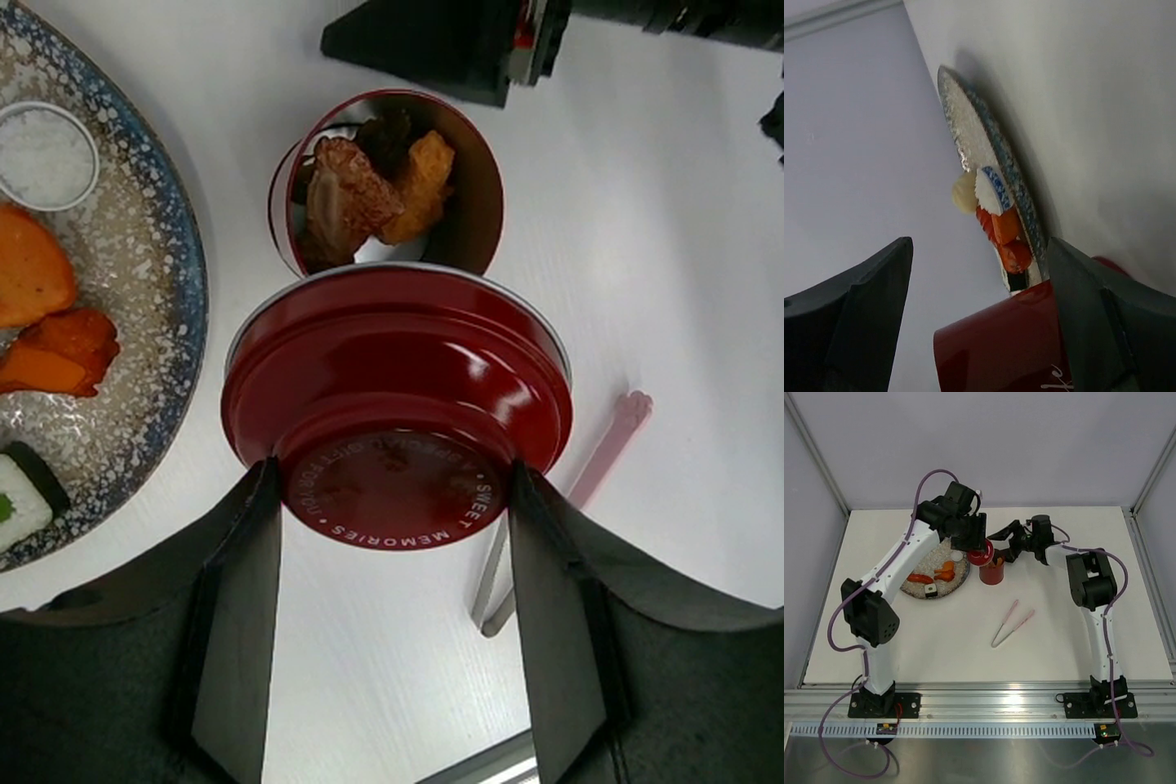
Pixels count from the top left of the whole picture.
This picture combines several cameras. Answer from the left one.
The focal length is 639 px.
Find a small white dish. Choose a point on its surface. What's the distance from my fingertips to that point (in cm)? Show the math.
Where the fingertips would meet: at (405, 481), depth ≈ 14.9 cm
Small white dish: at (40, 155), depth ≈ 25.4 cm
Ahead = object depth − fingertip depth = 25.4 − 14.9 = 10.5 cm
Right of the fingertips ≈ -14.9 cm
Down from the fingertips ≈ -11.7 cm
Straight-line distance = √(ahead² + right² + down²) = √(10.5² + (-14.9)² + (-11.7)²) = 21.7 cm
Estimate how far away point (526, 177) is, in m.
0.347
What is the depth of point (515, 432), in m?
0.139
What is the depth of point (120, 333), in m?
0.306
